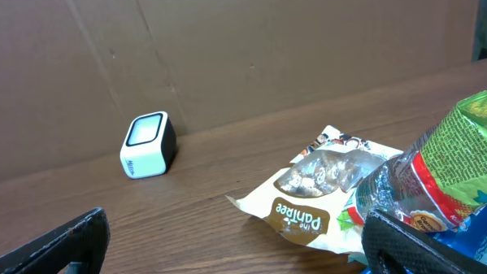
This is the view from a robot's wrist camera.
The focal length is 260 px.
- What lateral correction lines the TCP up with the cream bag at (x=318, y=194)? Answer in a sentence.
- The off-center distance of the cream bag at (x=318, y=194) from the gripper centerline is 9.9 centimetres to the right.
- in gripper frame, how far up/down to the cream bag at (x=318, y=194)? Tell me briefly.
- It's 13.2 centimetres down.
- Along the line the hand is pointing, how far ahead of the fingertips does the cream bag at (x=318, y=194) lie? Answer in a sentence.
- The fingertips would come level with the cream bag at (x=318, y=194) after a forward move of 18.0 centimetres.
